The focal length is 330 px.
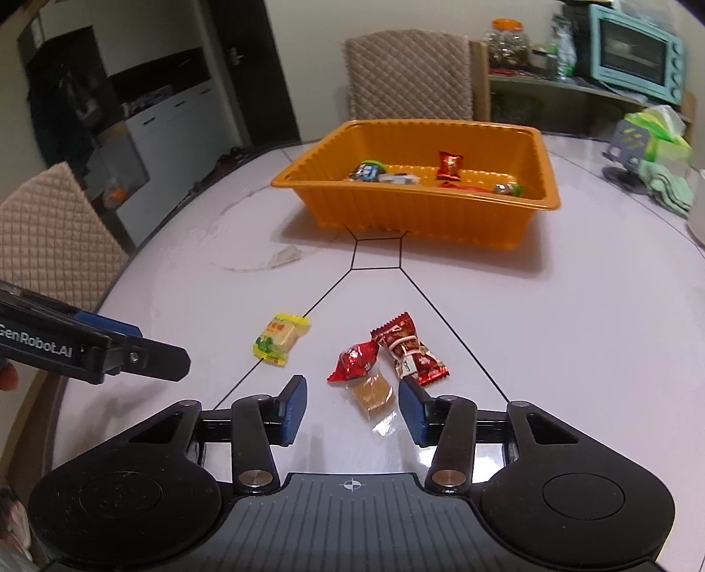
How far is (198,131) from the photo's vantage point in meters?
2.271

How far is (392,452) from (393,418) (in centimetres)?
2.3

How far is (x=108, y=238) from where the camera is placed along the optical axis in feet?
2.589

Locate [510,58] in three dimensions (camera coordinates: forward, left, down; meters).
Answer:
(0.798, -0.540, -0.848)

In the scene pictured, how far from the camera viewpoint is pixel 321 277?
302 millimetres

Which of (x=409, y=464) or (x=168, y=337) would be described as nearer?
(x=409, y=464)

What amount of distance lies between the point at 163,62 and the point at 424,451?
298.1 centimetres

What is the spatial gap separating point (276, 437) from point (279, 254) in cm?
27.2

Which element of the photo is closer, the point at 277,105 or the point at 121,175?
the point at 121,175

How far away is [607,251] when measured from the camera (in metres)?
0.262

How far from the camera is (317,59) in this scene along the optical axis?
1.081 metres

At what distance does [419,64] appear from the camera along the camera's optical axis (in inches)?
34.51

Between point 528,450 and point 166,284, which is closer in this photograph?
point 528,450

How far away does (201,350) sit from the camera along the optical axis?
266 millimetres

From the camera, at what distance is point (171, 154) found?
201.3cm

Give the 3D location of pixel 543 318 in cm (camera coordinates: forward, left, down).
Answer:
(22.7, -14.9, 1.1)

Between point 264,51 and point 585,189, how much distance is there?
3.019m

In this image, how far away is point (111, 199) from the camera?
165.5 centimetres

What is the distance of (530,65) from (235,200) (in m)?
1.089

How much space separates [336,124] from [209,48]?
6.928 feet

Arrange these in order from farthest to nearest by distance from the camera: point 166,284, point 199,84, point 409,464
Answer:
point 199,84, point 166,284, point 409,464

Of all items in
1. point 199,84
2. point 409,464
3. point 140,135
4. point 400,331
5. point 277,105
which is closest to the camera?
point 409,464

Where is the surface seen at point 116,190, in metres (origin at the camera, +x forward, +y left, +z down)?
(1.668, 1.571, -0.756)
